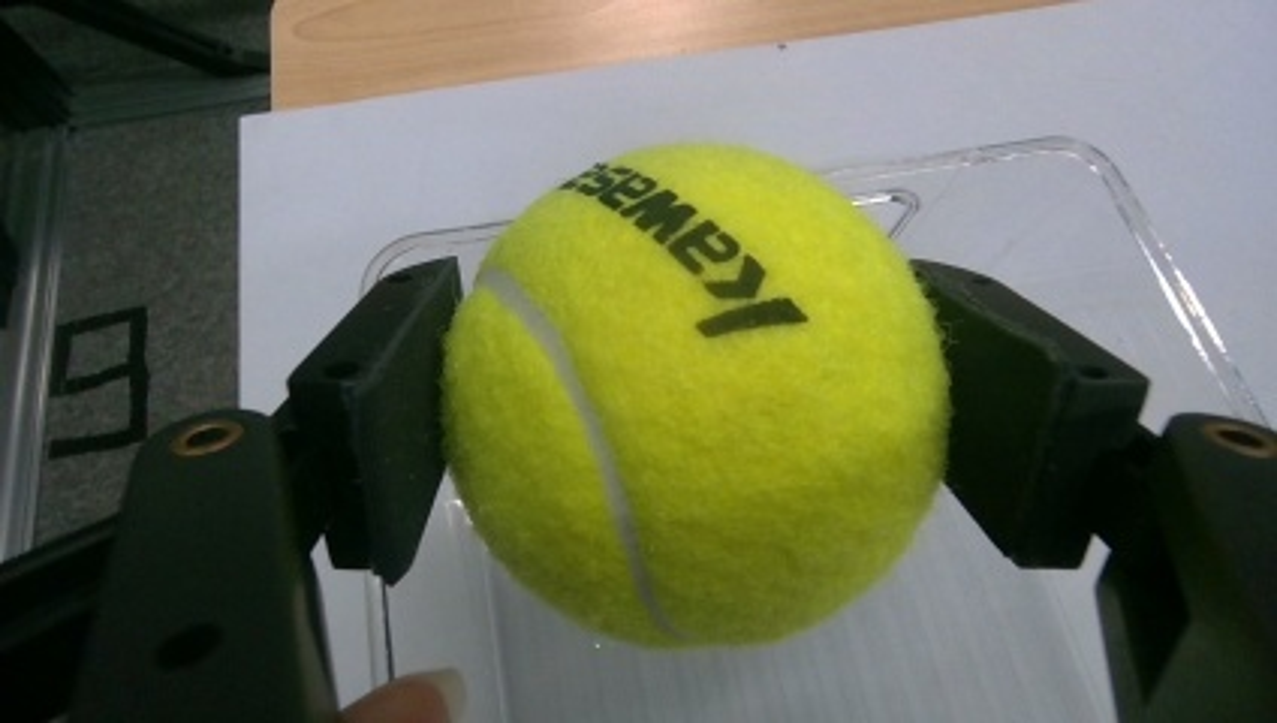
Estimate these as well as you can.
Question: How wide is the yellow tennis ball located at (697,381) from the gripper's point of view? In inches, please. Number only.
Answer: 2.6

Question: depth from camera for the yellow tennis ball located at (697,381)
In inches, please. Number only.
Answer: 2.9

